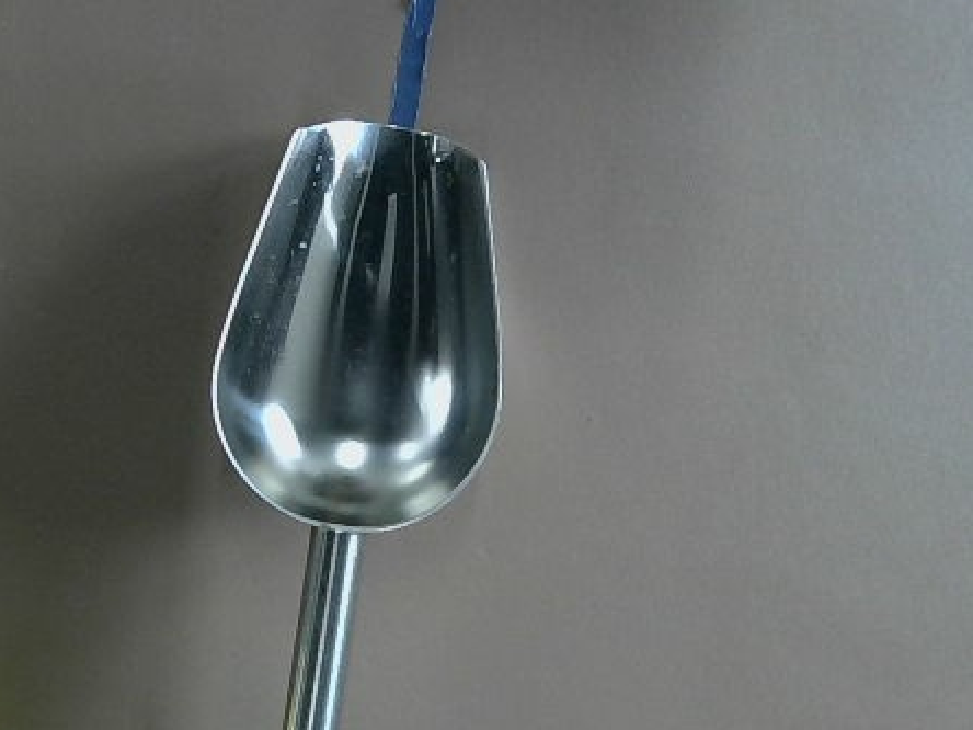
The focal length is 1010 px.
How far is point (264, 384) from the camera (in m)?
0.349
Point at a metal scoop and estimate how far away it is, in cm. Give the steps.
Pixel: (358, 360)
Edge pixels: (237, 469), (474, 469)
Size in pixels = 474 - 237 = 237 px
Physical size ≈ 8.0 cm
Distance from the camera = focal length * physical size / size in pixels = 1010 * 8.0 / 237 = 34.1 cm
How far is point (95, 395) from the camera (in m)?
0.387
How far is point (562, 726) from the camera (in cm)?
39.1
